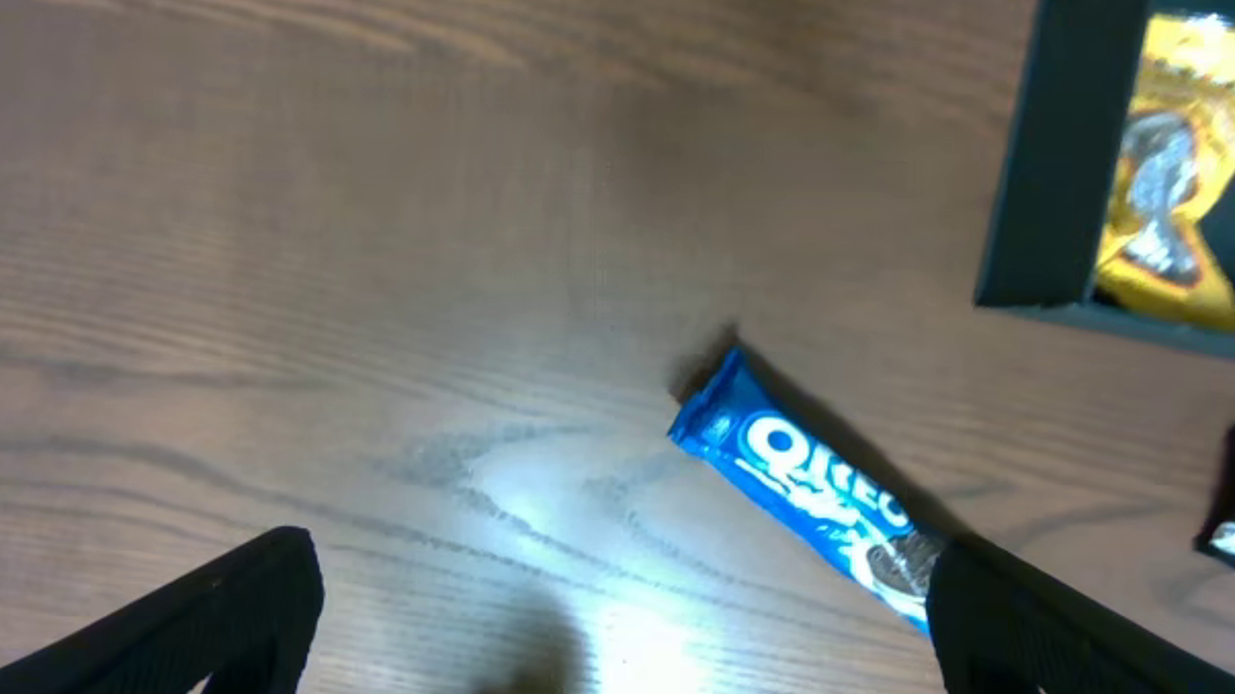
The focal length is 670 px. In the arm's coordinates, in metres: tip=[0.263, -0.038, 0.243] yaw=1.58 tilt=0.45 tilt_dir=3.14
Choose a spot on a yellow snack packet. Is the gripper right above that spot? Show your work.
Yellow snack packet: at (1199, 113)
Spot straight below the gripper: (613, 390)
Gap right in the image ≈ 0.263 m
Gap up in the image ≈ 0.134 m
Image right, in the arm's axes = (cos(yaw), sin(yaw)) = (cos(1.58), sin(1.58)) = (-0.009, 1.000)
Image up, in the arm's axes = (-sin(yaw), cos(yaw)) = (-1.000, -0.009)
Move = gap right × image right + gap up × image up = 0.263 × (-0.009, 1.000) + 0.134 × (-1.000, -0.009) = (-0.136, 0.262) m
New position = tip + move = (0.263, -0.038) + (-0.136, 0.262) = (0.127, 0.224) m
Length of the move = √((-0.136)² + 0.262²) = 0.295 m
Lined up (within 0.02 m)? 0.295 ≥ 0.02, so no
